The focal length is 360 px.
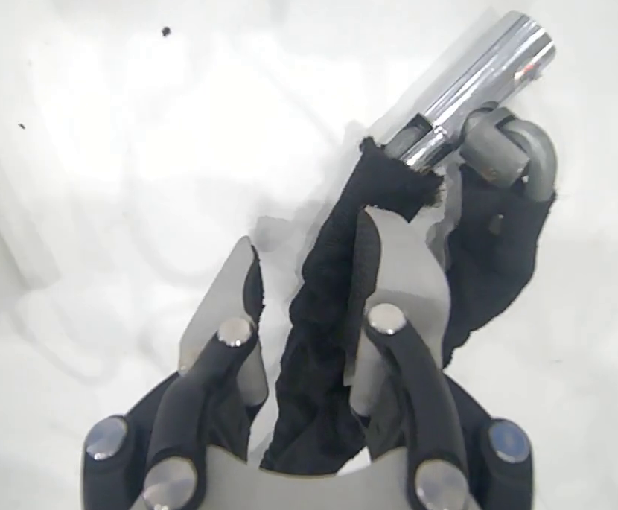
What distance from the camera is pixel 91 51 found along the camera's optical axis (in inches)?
3.87

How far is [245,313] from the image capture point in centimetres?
9.1

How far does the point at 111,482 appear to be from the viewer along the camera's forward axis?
6.3cm

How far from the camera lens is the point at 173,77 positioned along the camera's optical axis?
10.2 centimetres

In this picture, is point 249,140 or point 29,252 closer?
point 249,140

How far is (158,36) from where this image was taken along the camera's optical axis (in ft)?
0.32

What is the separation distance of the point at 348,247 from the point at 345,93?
0.151ft

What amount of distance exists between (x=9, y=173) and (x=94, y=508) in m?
0.11

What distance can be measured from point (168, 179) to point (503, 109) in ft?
0.34

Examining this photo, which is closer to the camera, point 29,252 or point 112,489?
point 112,489

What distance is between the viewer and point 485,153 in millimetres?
92

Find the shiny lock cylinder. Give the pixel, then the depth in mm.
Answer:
(484, 82), 94 mm

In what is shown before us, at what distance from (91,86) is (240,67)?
0.149ft

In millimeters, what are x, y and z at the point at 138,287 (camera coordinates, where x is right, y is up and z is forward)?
(-67, -13, 140)

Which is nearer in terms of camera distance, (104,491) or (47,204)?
(104,491)

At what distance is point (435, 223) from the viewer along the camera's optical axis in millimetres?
123

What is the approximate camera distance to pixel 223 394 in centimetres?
7.6

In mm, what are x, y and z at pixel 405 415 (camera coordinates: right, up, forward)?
(18, -30, 67)
